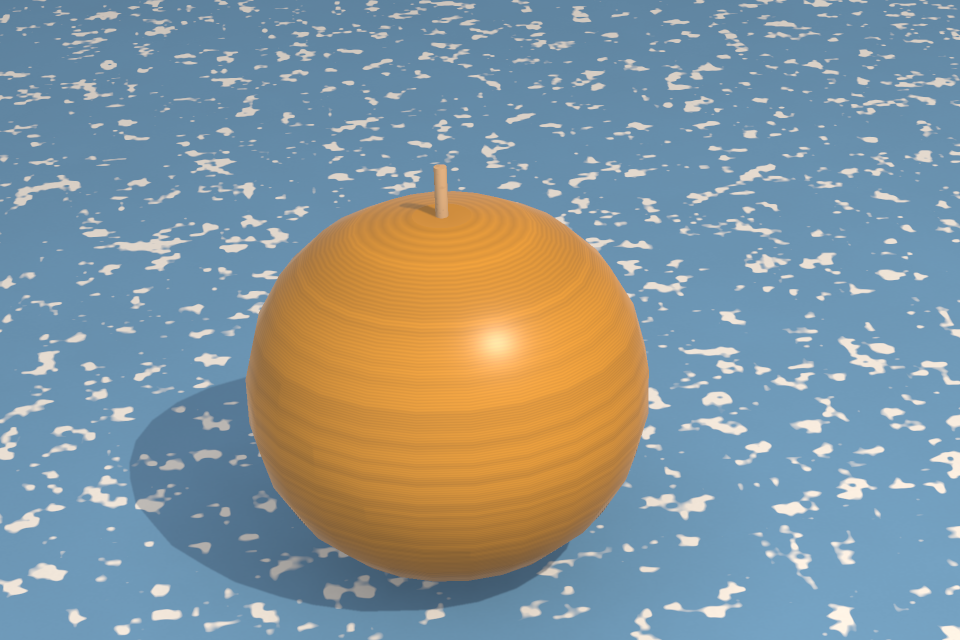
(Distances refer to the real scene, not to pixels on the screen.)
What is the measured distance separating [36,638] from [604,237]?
0.216m

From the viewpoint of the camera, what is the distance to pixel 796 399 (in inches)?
19.24

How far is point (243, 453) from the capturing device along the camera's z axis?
0.473 meters

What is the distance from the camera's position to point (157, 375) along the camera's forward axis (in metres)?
0.507

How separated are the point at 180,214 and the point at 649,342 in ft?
0.493

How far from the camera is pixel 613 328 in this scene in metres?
0.401

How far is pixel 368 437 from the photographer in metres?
0.386

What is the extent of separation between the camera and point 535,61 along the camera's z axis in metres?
0.692

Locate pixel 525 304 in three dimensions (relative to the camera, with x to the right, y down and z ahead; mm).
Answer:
(8, -3, 390)

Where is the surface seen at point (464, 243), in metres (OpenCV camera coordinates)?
(-0.003, -0.014, 0.397)

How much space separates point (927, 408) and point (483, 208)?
0.132 meters

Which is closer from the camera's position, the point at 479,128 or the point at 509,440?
the point at 509,440

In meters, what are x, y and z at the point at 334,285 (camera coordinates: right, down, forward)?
(-0.027, -0.006, 0.395)

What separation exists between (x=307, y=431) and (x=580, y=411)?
0.051 meters

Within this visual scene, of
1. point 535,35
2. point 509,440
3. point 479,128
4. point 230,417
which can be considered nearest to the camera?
point 509,440

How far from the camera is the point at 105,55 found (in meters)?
0.708

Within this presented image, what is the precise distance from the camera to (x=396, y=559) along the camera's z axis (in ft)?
1.321

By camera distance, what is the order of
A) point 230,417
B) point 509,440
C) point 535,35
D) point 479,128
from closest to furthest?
point 509,440 < point 230,417 < point 479,128 < point 535,35

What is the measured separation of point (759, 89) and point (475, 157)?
0.336ft

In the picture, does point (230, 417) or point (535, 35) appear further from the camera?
point (535, 35)

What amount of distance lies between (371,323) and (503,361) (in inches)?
1.00

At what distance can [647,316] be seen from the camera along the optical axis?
0.528 meters

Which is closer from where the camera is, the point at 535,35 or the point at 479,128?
the point at 479,128
